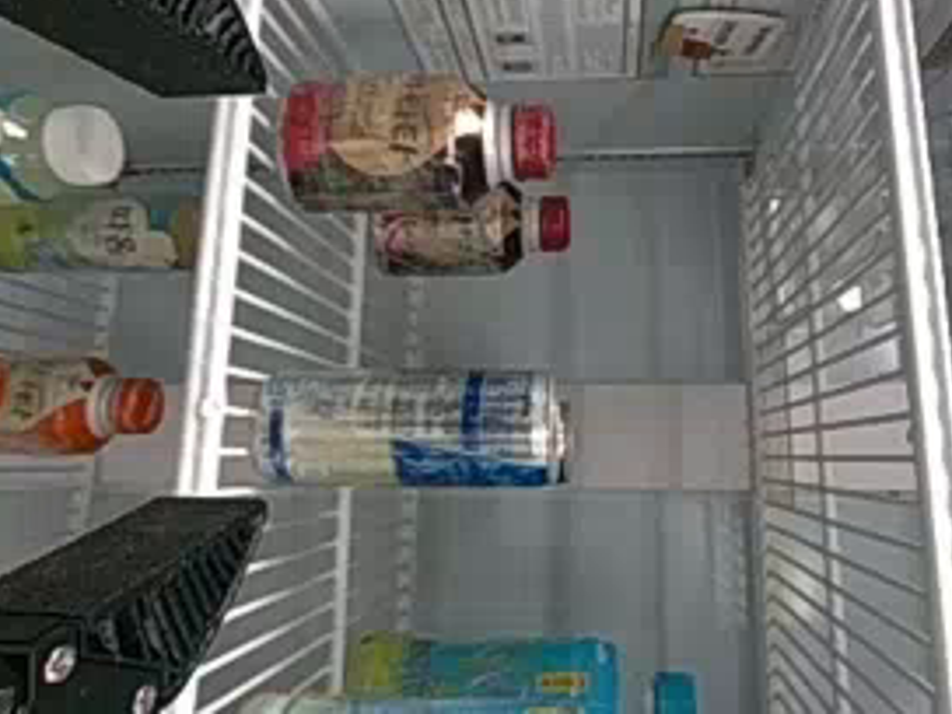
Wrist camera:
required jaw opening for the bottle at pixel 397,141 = 6cm
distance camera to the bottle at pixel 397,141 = 35cm
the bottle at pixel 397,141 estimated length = 13cm
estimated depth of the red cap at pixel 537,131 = 36cm
